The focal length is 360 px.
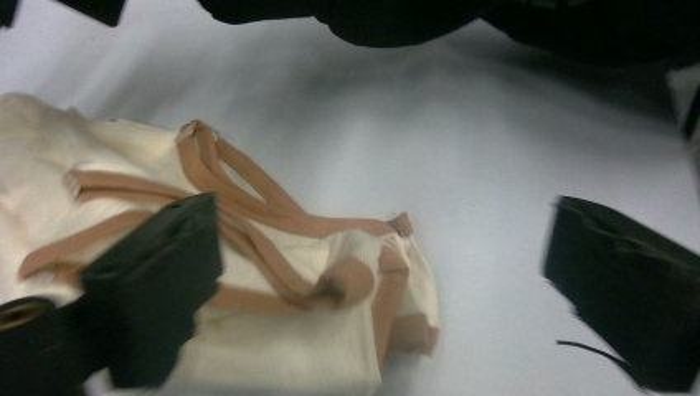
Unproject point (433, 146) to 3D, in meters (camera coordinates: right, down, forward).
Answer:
(0.049, -0.031, 0.212)

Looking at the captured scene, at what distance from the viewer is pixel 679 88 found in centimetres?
23.0

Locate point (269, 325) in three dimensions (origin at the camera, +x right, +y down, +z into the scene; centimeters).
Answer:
(-3.5, 5.5, 15.4)

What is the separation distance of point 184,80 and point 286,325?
7.16 inches

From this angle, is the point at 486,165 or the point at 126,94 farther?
the point at 126,94

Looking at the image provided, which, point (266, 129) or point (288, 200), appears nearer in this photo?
point (288, 200)

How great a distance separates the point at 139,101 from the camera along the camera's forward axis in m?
0.23

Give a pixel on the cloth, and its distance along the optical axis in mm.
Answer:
(246, 330), 152 mm

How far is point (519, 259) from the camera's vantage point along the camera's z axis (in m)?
0.18

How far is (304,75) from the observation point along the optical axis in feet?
0.79

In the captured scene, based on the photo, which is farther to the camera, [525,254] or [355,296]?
[525,254]

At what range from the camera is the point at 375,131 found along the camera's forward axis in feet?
0.72

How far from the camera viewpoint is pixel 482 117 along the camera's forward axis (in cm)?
22.1

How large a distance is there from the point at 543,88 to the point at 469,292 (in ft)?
0.48

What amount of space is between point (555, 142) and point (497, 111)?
3.8 centimetres

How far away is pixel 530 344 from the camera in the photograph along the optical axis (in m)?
0.16

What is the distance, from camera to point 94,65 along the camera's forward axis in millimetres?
250

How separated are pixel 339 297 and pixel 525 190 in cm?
12.1
